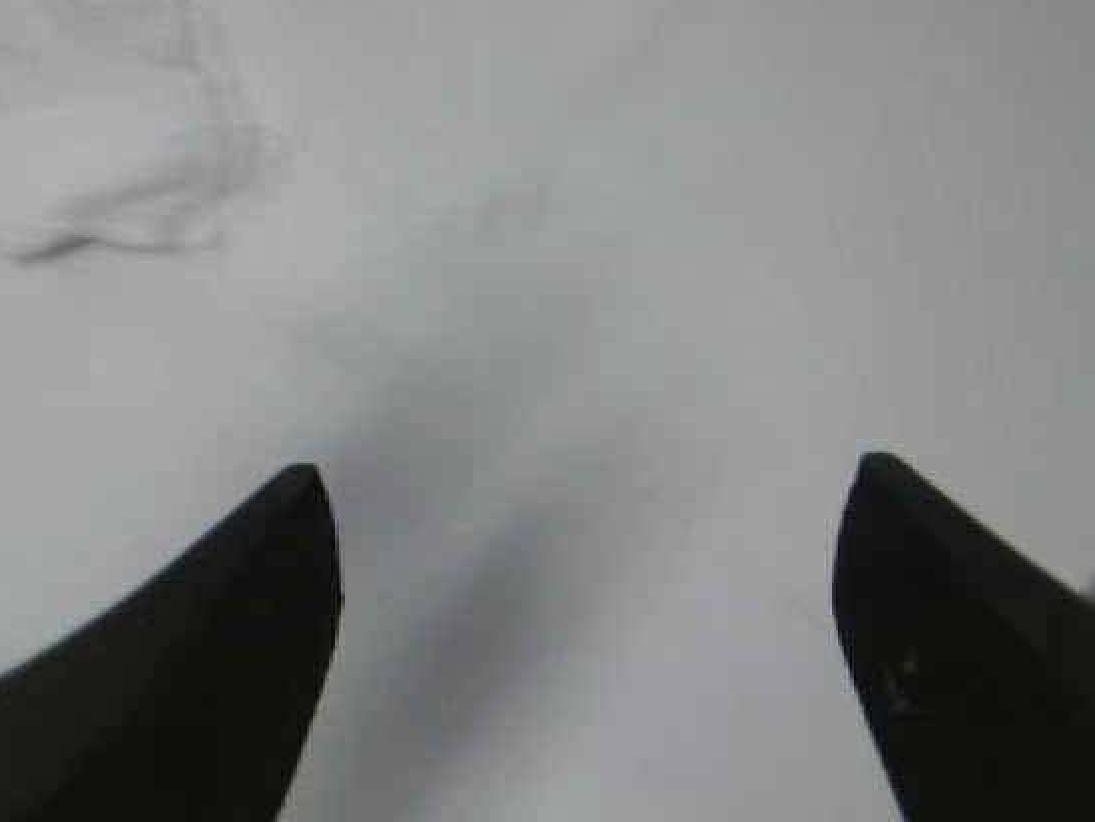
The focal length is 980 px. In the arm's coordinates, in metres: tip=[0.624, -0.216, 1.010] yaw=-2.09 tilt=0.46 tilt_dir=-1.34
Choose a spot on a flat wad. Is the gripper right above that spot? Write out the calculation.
Flat wad: pixel (102, 106)
Spot straight below the gripper: (354, 341)
Error right in the picture: about -0.069 m
Error up in the picture: about 0.073 m
Picture right, in the arm's axes = (cos(yaw), sin(yaw)) = (cos(-2.09), sin(-2.09)) = (-0.496, -0.868)
Picture up, in the arm's axes = (-sin(yaw), cos(yaw)) = (0.868, -0.496)
Move = error right * picture right + error up * picture up = -0.069 * (-0.496, -0.868) + 0.073 * (0.868, -0.496) = (0.098, 0.024) m
Target = tip + move = (0.624, -0.216) + (0.098, 0.024) = (0.722, -0.192) m
Distance to move = sqrt(0.098^2 + 0.024^2) = 0.101 m
Lined up (within 0.02 m)? 0.101 >= 0.02, so no
